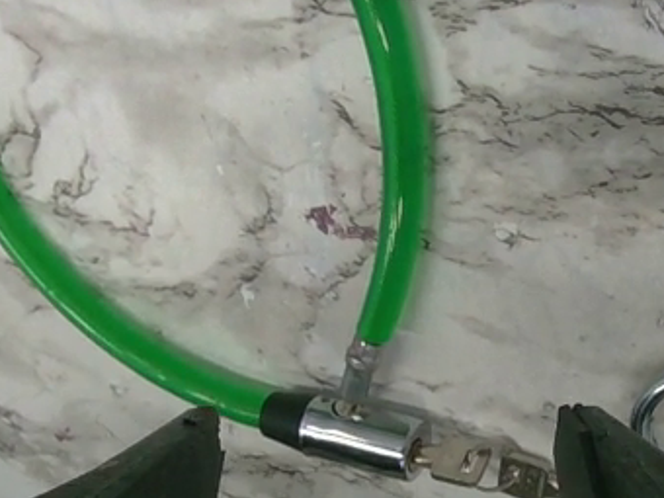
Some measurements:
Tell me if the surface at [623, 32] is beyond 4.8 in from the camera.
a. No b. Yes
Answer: b
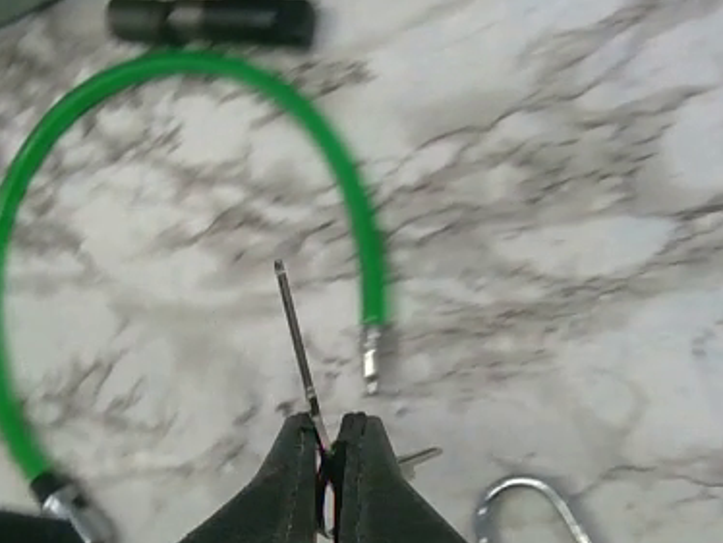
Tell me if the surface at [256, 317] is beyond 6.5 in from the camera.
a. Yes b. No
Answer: a
